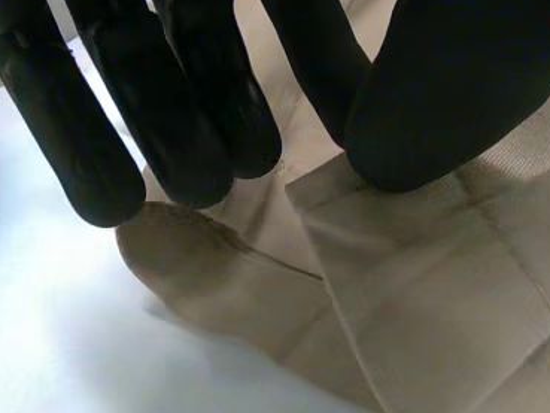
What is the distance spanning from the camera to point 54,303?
0.242 metres

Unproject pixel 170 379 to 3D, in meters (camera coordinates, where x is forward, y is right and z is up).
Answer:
(0.185, -0.033, -0.055)

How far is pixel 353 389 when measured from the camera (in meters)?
0.158

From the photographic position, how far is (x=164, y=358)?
0.632 feet

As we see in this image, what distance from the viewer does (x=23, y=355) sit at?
0.222 metres

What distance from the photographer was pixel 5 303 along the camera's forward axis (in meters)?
0.256

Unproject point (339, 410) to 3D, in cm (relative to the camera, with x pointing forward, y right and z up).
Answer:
(15.4, 1.7, -5.4)

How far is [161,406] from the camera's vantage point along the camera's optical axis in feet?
0.583

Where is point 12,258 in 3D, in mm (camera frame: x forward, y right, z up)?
(286, -130, -26)

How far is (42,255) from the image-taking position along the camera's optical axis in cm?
27.6

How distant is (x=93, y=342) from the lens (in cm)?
21.2

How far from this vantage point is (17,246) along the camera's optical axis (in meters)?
0.294
